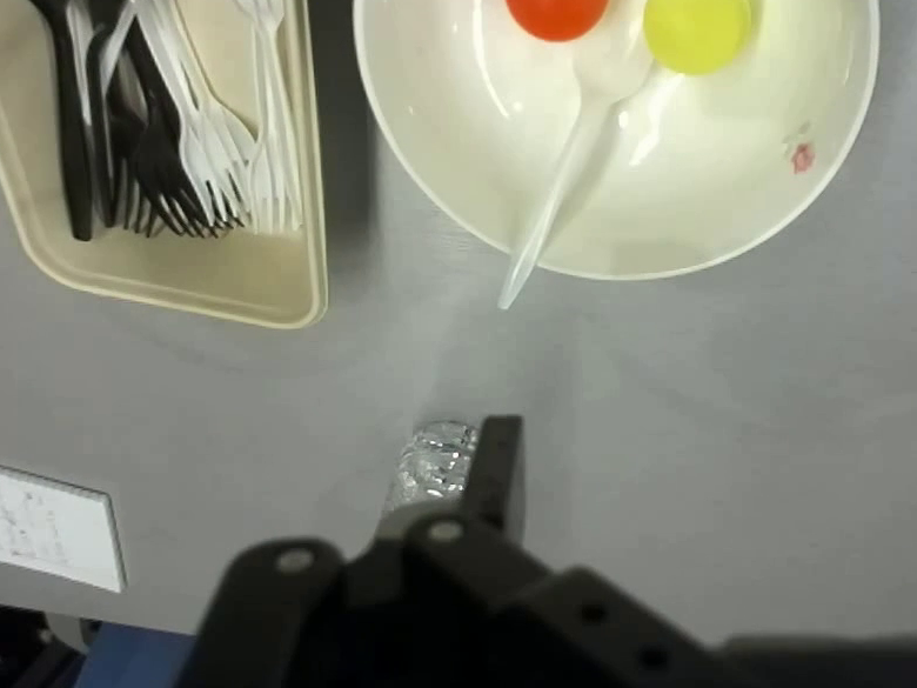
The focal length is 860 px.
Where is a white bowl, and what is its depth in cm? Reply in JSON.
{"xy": [720, 162], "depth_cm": 35.9}
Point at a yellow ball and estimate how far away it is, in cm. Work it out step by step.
Pixel: (700, 12)
Endpoints: (643, 19), (751, 19)
Span in the image = 751 - 643 = 108 px
True span ≈ 4.0 cm
Depth = focal length · true span / span in the image = 860 · 4.0 / 108 = 31.9 cm
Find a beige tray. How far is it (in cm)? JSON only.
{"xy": [245, 276], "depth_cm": 42.9}
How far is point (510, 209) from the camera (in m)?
0.356
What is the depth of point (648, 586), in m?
0.598
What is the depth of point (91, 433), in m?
0.582
